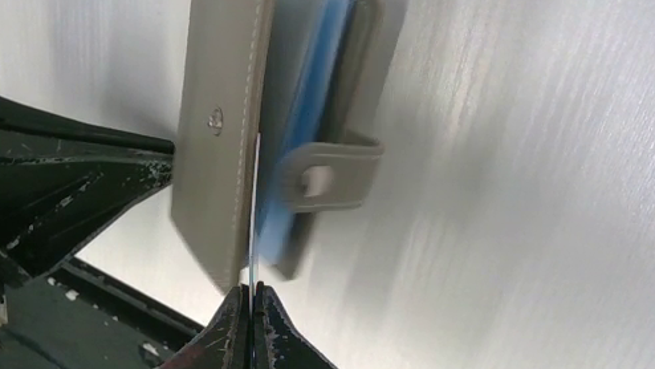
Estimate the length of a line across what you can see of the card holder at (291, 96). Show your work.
True size ≈ 5.9 cm
Edges: (182, 108), (346, 125)
Size in pixels = √((346 - 182)² + (125 - 108)²) = 165 px
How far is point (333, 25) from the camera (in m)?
0.141
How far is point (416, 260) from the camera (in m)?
0.192
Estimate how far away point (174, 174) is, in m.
0.208
